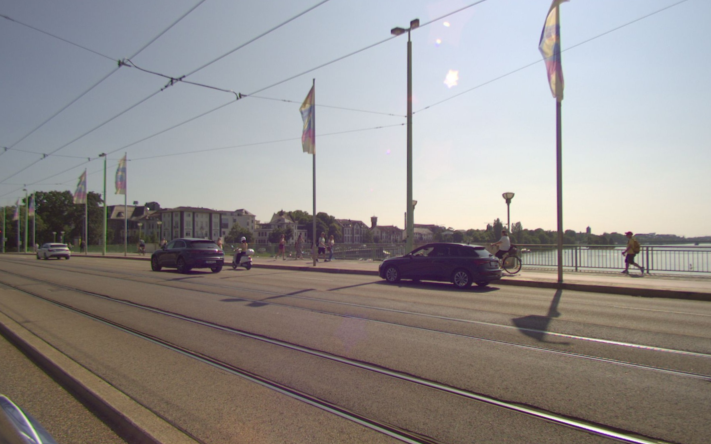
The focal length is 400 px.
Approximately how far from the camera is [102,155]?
42201 millimetres

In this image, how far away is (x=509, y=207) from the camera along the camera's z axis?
755 inches

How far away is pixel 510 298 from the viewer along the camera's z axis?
34.4ft

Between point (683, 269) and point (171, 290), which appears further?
point (683, 269)

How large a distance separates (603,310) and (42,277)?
18.8 metres

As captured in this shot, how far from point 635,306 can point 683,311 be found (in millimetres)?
855

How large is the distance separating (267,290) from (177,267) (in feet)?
30.7

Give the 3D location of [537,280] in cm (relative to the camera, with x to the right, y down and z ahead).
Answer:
(620, 193, 1371)

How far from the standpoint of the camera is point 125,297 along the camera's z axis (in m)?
9.67

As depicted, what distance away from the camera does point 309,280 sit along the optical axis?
1517 centimetres

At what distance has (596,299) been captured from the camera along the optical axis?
1012cm

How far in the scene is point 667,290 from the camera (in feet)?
37.0

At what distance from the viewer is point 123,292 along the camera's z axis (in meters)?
10.7

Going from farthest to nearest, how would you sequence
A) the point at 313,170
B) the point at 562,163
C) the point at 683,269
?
the point at 313,170
the point at 683,269
the point at 562,163

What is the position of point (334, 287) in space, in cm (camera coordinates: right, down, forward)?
(-68, 203, 1268)

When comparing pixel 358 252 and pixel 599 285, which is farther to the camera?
pixel 358 252

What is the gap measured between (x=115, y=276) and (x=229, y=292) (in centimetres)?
787

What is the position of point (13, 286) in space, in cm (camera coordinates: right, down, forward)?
(-1064, 196, 1222)

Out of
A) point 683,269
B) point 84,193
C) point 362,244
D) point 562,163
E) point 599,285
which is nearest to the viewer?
point 599,285

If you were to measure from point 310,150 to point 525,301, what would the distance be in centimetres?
1426

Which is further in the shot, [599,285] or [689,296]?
[599,285]

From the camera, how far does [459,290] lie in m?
12.1

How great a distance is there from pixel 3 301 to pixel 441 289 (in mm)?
11158
